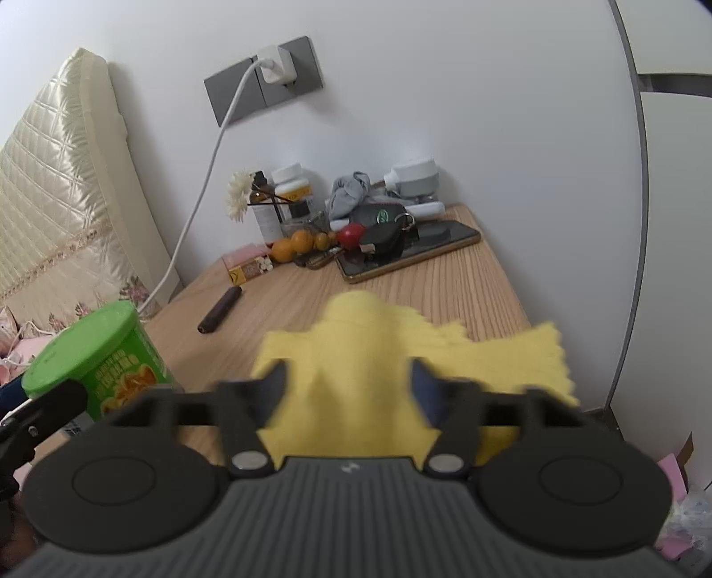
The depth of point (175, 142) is 45.4cm.
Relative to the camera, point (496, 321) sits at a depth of 19.2cm.
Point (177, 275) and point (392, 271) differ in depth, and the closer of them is point (392, 271).
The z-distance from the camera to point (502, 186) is 40.5cm.
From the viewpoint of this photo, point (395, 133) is 40.2cm away.
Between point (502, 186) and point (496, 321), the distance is 28.9cm.
